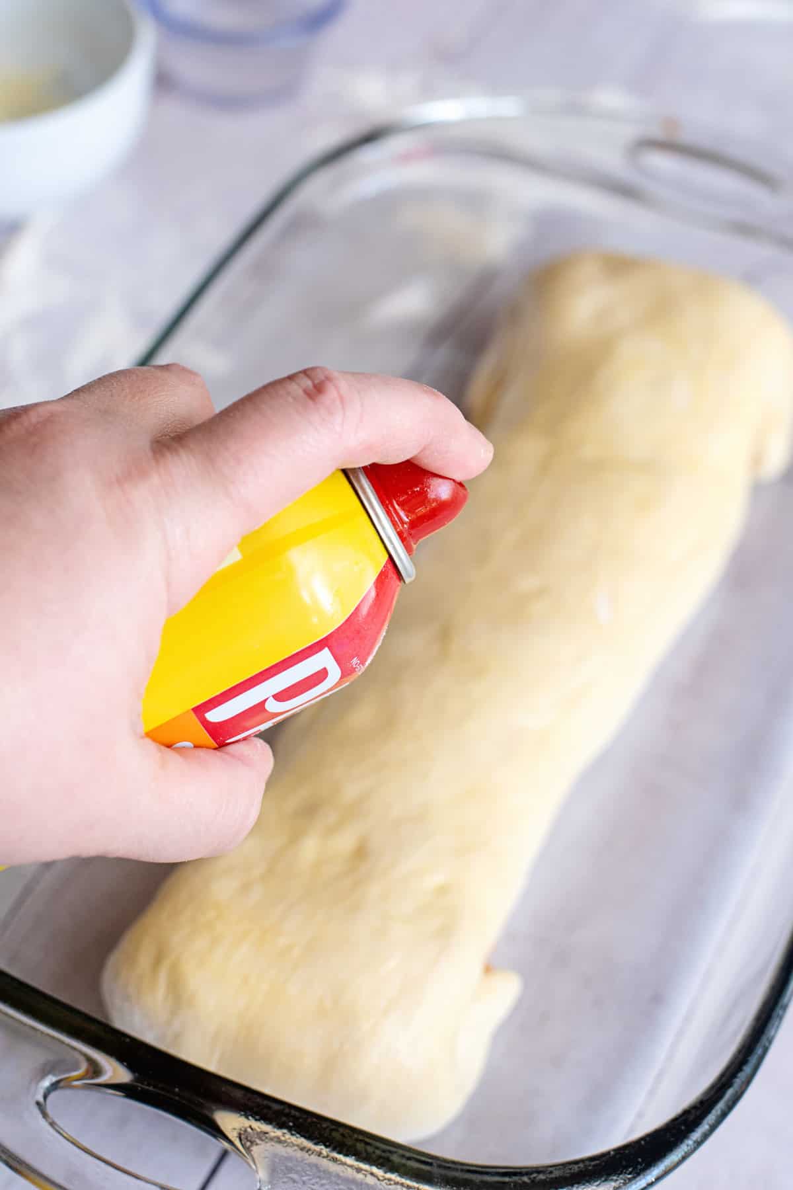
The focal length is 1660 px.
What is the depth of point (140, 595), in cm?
33.8
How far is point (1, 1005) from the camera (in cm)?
40.5
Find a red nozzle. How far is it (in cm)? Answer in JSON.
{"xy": [416, 499], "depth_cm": 37.6}
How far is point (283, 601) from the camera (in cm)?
36.0
